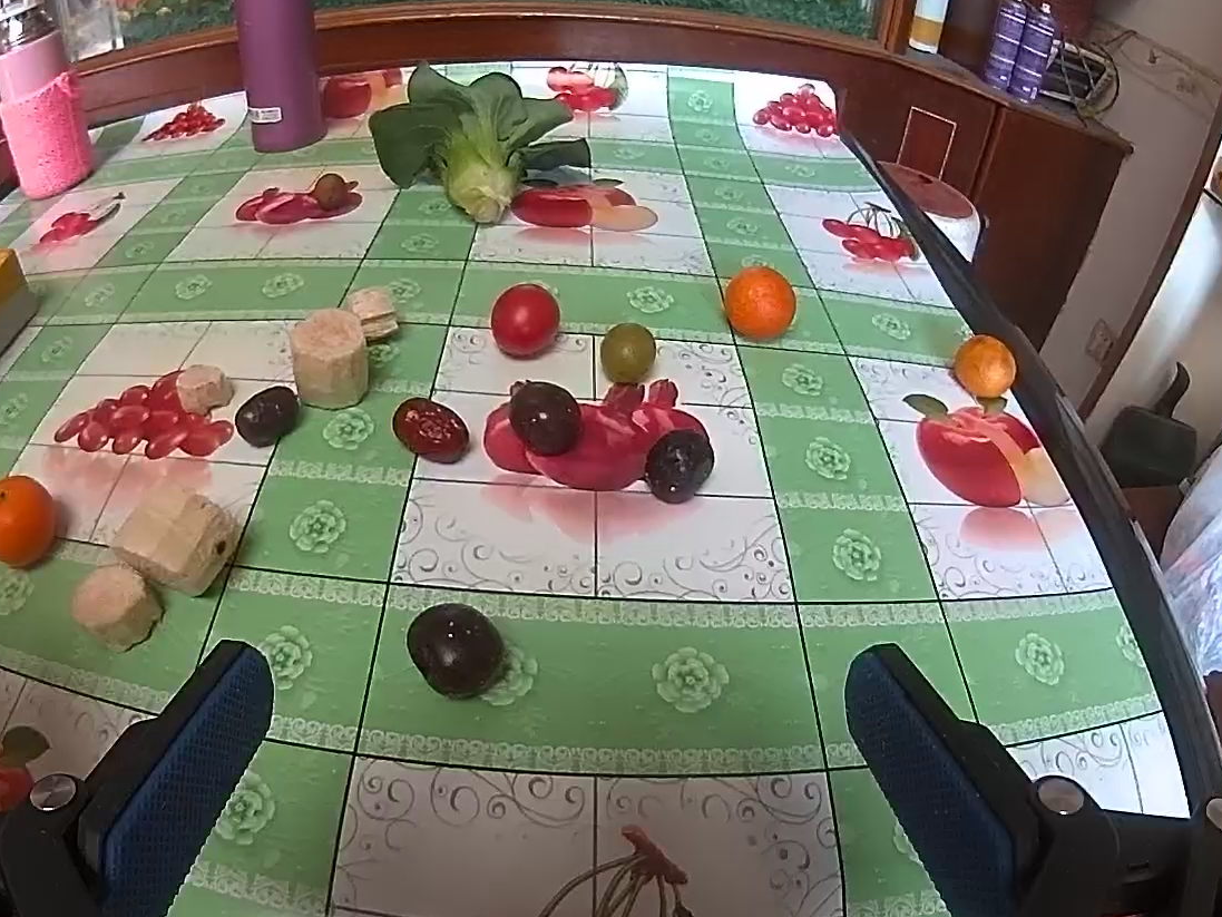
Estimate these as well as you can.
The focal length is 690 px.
(1) If this scene were split into depth-ordered layers for compositing, would the layer for the dark plum at column 456, row 650 sit below the layer for the red tomato at column 525, row 319?
Solution: no
(2) After rotating the image 180 degrees, would the dark plum at column 456, row 650 be shown higher than the red tomato at column 525, row 319?
Solution: yes
(3) Adding atmospheric haze in post, where far objects fade toward gray, which of the dark plum at column 456, row 650 or the green fruit at column 628, row 352 would keep more of its original color?
Solution: the dark plum
